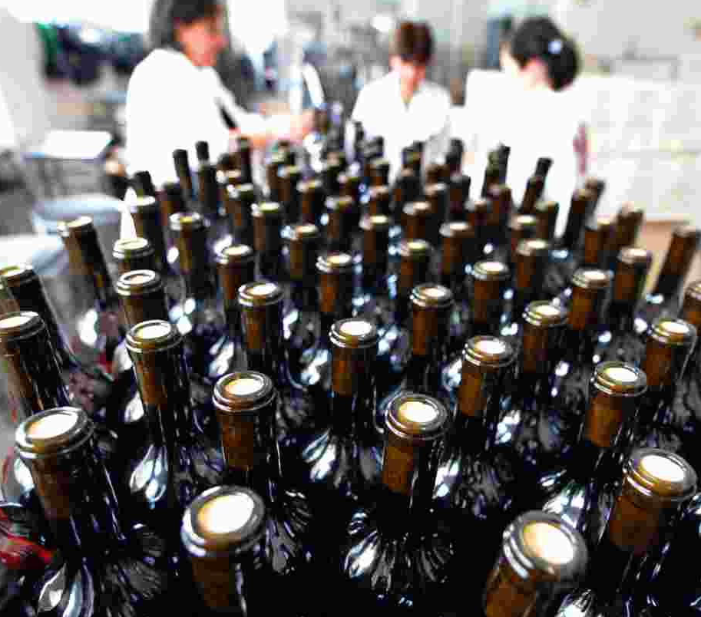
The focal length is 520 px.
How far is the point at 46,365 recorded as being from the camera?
17.8 inches

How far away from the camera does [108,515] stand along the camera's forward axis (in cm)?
38

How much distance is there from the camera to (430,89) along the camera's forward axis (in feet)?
6.71

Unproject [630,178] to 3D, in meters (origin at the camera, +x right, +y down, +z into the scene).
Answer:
(1.66, -0.77, 3.03)

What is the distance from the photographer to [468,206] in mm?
844

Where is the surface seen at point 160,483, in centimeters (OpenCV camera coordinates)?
(-17, 16, 47)

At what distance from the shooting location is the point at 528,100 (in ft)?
5.47

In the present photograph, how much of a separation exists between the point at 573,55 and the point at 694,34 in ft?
7.90

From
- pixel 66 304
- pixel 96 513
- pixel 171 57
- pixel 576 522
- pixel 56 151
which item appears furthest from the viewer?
pixel 56 151

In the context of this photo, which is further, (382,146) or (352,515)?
(382,146)

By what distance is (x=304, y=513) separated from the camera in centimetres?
46

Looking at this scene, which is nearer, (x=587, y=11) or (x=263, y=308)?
(x=263, y=308)

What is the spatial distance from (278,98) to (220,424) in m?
3.20

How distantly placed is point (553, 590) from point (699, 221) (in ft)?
12.0

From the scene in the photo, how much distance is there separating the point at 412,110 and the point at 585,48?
2408mm

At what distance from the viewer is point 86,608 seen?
1.26 ft

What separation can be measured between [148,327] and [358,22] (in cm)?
350

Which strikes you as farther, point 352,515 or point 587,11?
point 587,11

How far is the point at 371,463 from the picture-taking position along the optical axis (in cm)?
50

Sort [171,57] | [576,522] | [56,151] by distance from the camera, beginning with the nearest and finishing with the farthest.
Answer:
[576,522] → [171,57] → [56,151]

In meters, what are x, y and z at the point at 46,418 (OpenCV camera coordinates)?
(-0.19, 0.07, 0.34)

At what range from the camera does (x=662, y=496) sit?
29cm

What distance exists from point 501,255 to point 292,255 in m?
0.40
